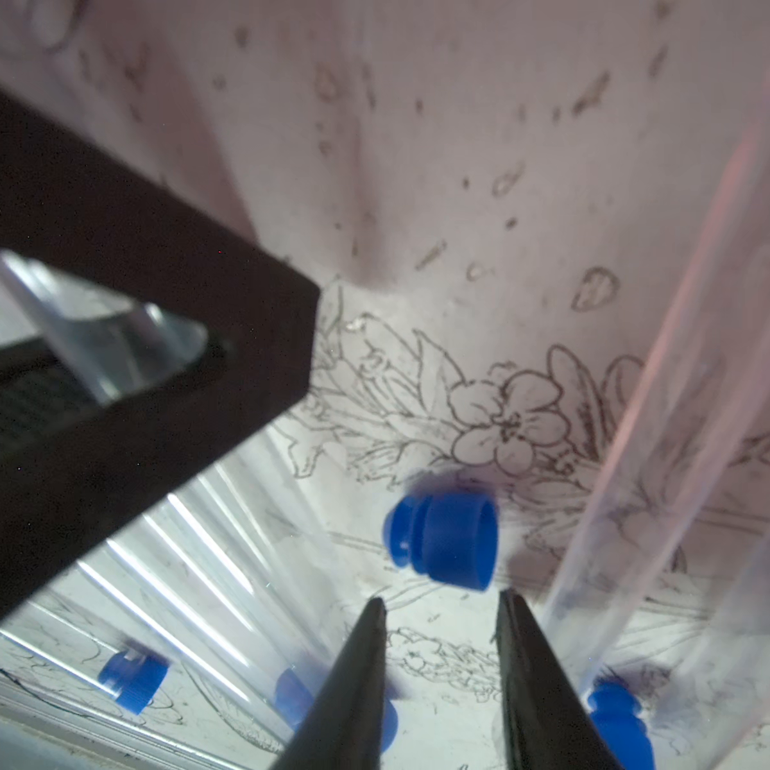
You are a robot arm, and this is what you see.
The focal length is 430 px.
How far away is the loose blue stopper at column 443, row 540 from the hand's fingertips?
2.6 centimetres

